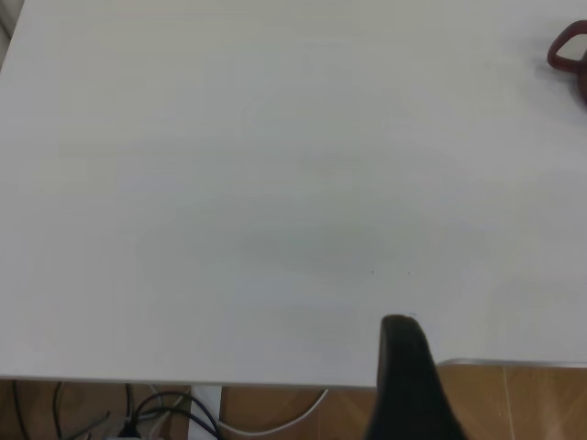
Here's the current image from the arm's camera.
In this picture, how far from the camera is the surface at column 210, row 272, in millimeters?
507
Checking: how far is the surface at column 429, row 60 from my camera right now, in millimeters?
601
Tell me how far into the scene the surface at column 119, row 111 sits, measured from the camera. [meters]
0.583
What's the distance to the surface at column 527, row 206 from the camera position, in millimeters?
527
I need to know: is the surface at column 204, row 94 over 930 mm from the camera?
no
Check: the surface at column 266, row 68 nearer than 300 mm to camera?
no
